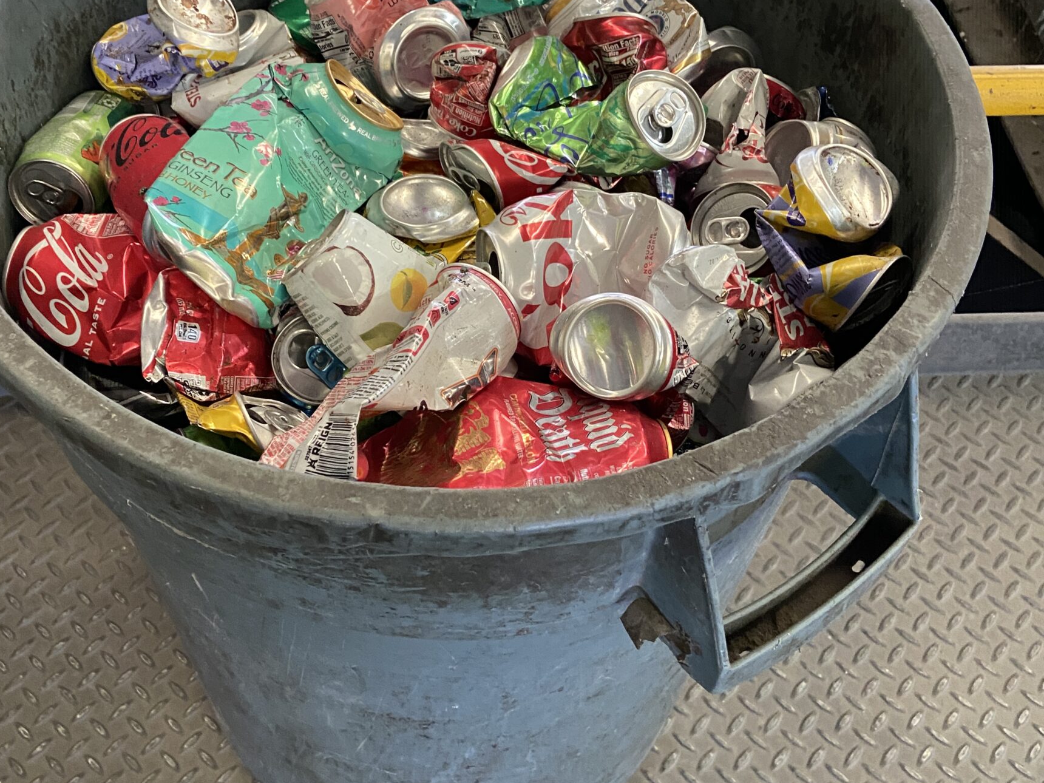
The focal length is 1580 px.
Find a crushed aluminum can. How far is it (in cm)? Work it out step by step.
Location: (515, 441)
Endpoints: (359, 453), (667, 431)
Size in pixels = sqrt((667 - 359)^2 + (453 - 431)^2) = 309 px
Actual size: about 14.8 cm
Distance = focal length * actual size / size in pixels = 1580 * 14.8 / 309 = 75.7 cm
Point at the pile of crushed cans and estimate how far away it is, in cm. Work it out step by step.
Location: (451, 215)
Endpoints: (16, 203), (886, 222)
Size in pixels = sqrt((886 - 16)^2 + (222 - 203)^2) = 870 px
Actual size: about 48.4 cm
Distance = focal length * actual size / size in pixels = 1580 * 48.4 / 870 = 87.9 cm
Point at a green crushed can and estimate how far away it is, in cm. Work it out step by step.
Location: (590, 122)
Endpoints: (496, 90), (703, 138)
Size in pixels = sqrt((703 - 496)^2 + (138 - 90)^2) = 212 px
Actual size: about 12.3 cm
Distance = focal length * actual size / size in pixels = 1580 * 12.3 / 212 = 91.7 cm
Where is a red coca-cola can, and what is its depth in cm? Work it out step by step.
Location: (81, 286)
Endpoints: (25, 228), (140, 355)
Size in pixels = sqrt((140 - 25)^2 + (355 - 228)^2) = 171 px
Actual size: about 9.3 cm
Distance = focal length * actual size / size in pixels = 1580 * 9.3 / 171 = 85.9 cm
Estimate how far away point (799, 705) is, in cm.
114.3
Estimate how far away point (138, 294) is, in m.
0.87
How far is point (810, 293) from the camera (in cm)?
85.5
